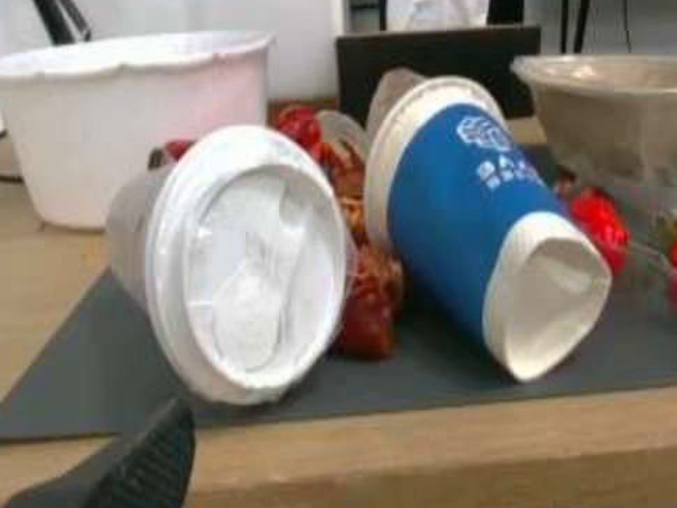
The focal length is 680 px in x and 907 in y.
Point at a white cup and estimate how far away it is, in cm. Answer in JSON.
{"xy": [225, 239], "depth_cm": 25.0}
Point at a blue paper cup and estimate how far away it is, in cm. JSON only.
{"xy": [462, 204], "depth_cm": 29.4}
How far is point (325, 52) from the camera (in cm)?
78.2
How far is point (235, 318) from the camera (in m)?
0.255
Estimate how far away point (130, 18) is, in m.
0.784
